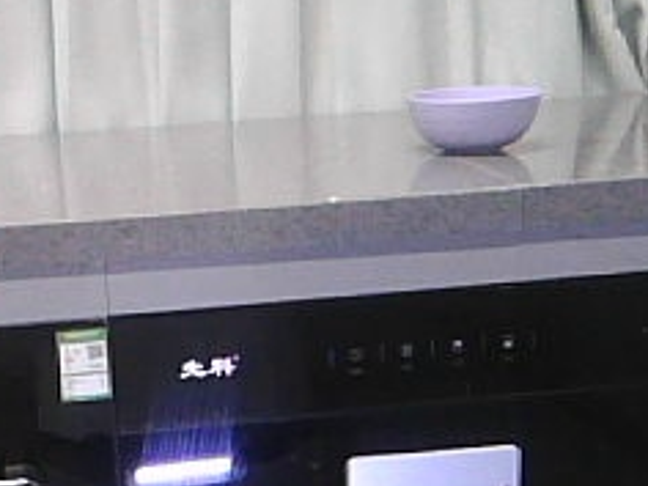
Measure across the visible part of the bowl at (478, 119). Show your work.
Physical size ≈ 11.4 cm
Endpoints: (413, 119), (531, 119)
Size in the image = 531 - 413 = 118 px
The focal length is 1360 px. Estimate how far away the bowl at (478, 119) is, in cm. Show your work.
Depth = focal length * physical size / size in the image = 1360 * 11.4 / 118 = 131.4 cm
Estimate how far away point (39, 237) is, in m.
1.157
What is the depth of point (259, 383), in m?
1.224
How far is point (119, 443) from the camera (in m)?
1.226
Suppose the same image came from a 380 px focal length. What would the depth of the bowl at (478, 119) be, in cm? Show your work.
Depth = focal length * physical size / size in the image = 380 * 11.4 / 118 = 36.7 cm
